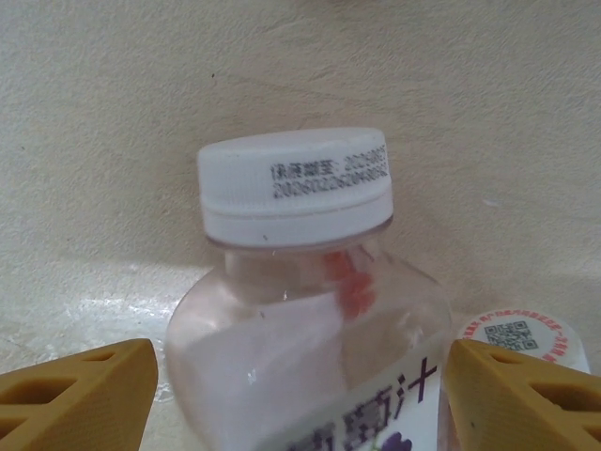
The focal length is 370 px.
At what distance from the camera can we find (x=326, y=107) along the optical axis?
0.348 ft

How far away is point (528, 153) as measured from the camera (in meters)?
0.111

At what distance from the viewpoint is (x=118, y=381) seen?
77 millimetres

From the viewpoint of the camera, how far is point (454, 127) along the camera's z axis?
108 millimetres

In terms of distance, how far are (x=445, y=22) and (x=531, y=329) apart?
0.280ft

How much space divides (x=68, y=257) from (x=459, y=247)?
127 mm

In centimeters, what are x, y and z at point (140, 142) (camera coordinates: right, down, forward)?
(-4.6, -2.4, 10.8)

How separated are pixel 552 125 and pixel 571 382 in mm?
74

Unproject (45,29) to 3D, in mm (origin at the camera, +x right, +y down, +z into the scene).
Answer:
(-68, -52, 99)

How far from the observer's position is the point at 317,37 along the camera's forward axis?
10.1cm

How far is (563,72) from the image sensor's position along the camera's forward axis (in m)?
0.104

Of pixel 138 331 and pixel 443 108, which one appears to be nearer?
pixel 443 108

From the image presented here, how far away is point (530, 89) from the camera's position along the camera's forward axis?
106 mm

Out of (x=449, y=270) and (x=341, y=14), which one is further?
(x=449, y=270)

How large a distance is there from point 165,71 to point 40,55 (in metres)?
0.034

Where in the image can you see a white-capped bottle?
[299, 188]

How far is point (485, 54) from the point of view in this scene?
0.337 ft

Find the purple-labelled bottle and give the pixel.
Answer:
(309, 310)
